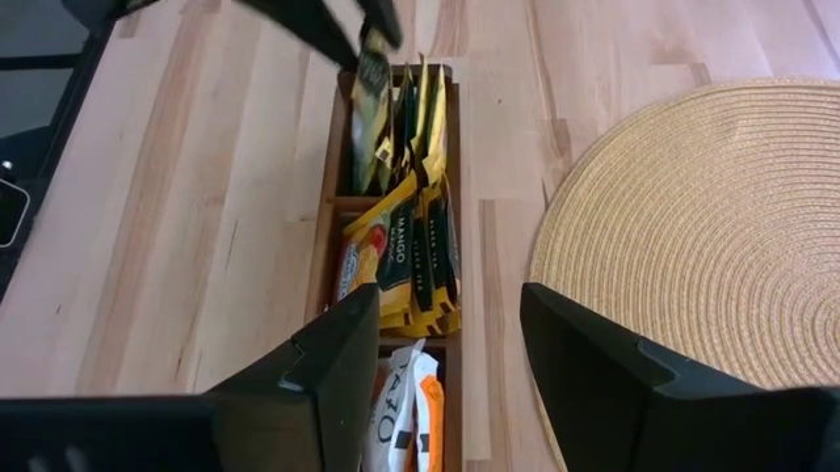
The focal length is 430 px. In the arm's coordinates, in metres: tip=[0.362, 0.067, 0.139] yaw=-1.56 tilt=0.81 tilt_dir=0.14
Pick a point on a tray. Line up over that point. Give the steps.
Tray: pixel (332, 197)
Where the gripper would land: (469, 377)
Offset right in the image: about -0.067 m
Offset up in the image: about 0.084 m
Image right, in the arm's axes = (cos(yaw), sin(yaw)) = (cos(-1.56), sin(-1.56)) = (0.011, -1.000)
Image up, in the arm's axes = (-sin(yaw), cos(yaw)) = (1.000, 0.011)
Move = offset right * image right + offset up * image up = -0.067 * (0.011, -1.000) + 0.084 * (1.000, 0.011) = (0.083, 0.068) m
New position = tip + move = (0.362, 0.067) + (0.083, 0.068) = (0.445, 0.135) m
Length of the move = sqrt(0.083^2 + 0.068^2) = 0.107 m
Lined up before the move (within 0.02 m)? 0.107 >= 0.02, so no
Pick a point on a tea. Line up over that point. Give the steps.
Tea: pixel (407, 256)
Where the gripper would land: (469, 377)
Offset right in the image: about -0.024 m
Offset up in the image: about 0.041 m
Image right, in the arm's axes = (cos(yaw), sin(yaw)) = (cos(-1.56), sin(-1.56)) = (0.011, -1.000)
Image up, in the arm's axes = (-sin(yaw), cos(yaw)) = (1.000, 0.011)
Move = offset right * image right + offset up * image up = -0.024 * (0.011, -1.000) + 0.041 * (1.000, 0.011) = (0.041, 0.024) m
New position = tip + move = (0.362, 0.067) + (0.041, 0.024) = (0.403, 0.091) m
Length of the move = sqrt(0.041^2 + 0.024^2) = 0.048 m
Lined up before the move (within 0.02 m)? 0.048 >= 0.02, so no
